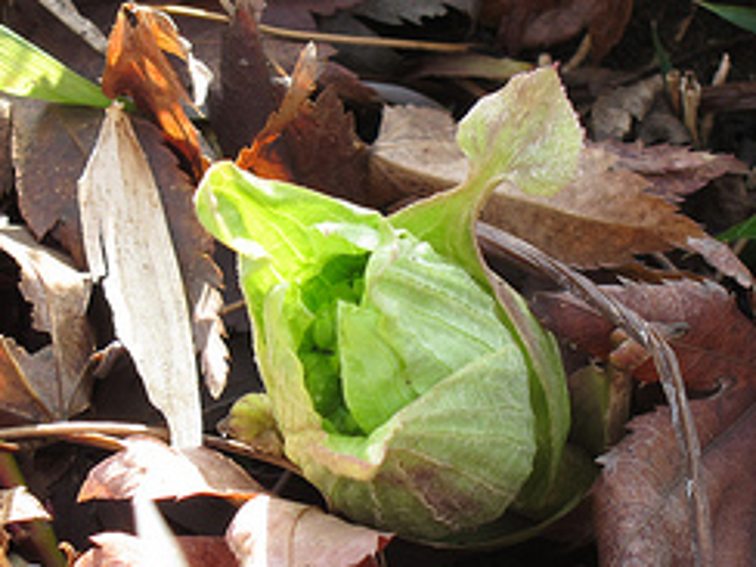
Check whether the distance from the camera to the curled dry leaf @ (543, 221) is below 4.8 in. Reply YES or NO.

NO

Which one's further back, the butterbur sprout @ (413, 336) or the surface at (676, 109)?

surface at (676, 109)

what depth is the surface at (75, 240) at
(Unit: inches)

9.3

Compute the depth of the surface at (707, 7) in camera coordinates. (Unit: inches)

10.6

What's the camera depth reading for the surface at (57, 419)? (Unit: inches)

9.0

